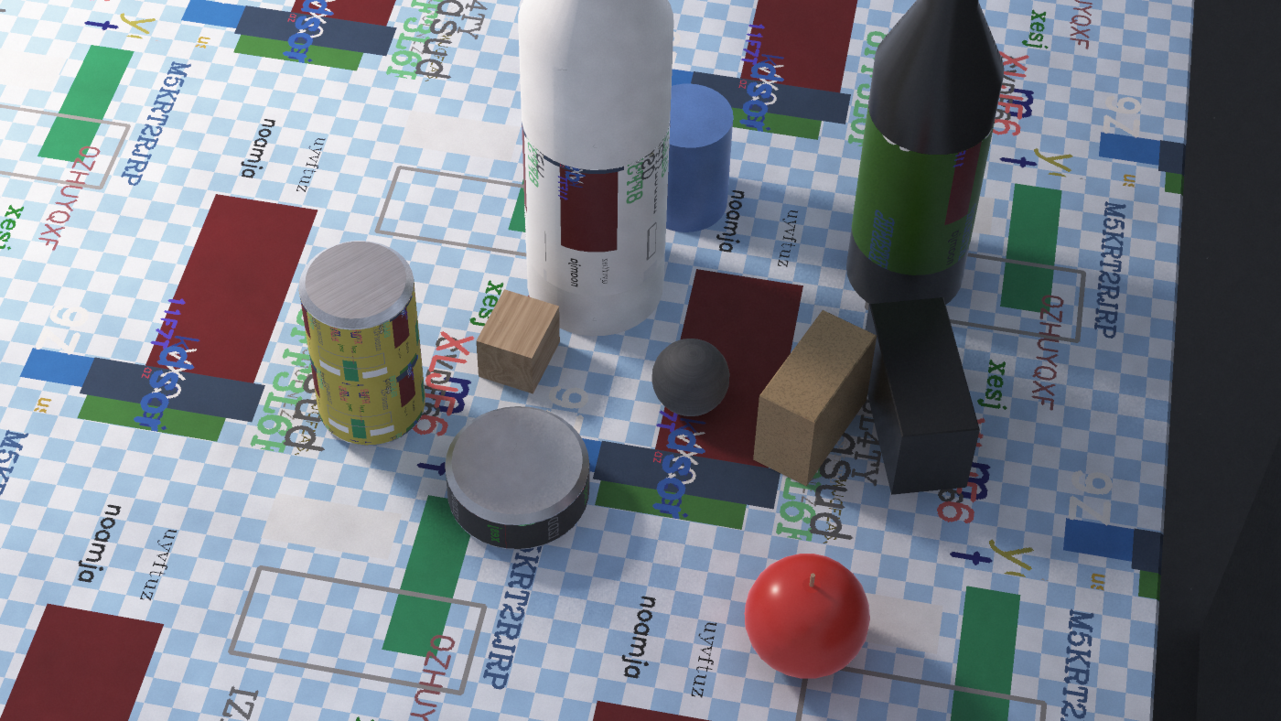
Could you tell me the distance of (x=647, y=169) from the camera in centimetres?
133.2

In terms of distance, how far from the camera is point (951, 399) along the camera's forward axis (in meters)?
1.335

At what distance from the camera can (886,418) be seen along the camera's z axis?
135.9cm

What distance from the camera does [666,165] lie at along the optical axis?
1.359 m

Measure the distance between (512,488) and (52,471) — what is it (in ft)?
0.930

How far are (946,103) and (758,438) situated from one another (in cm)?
22.8

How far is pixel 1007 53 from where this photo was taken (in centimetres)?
159.9

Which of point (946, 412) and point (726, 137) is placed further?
point (726, 137)

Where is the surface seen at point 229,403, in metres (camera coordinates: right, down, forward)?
(-0.254, 0.026, 1.400)

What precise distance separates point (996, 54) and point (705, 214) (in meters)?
0.249

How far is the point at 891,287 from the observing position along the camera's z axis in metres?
1.433

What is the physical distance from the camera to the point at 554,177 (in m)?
1.329

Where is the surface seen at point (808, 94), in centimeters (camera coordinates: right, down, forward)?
(11.6, -18.4, 157.0)

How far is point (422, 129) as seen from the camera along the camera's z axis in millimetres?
1544

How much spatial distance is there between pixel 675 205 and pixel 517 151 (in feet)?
0.424

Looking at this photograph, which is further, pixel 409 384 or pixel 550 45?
pixel 409 384

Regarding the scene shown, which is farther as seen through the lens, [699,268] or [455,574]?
[699,268]
